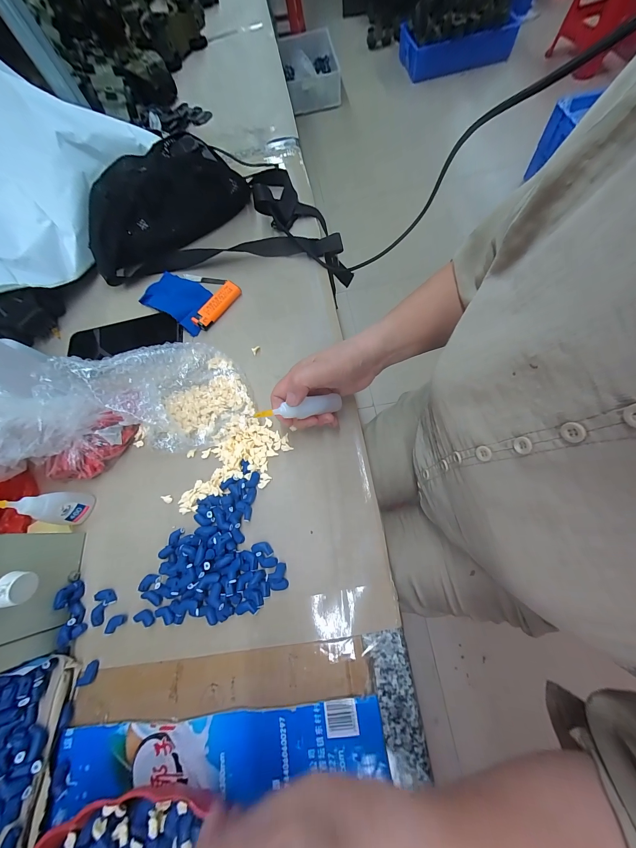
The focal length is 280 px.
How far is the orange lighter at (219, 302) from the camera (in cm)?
39.8
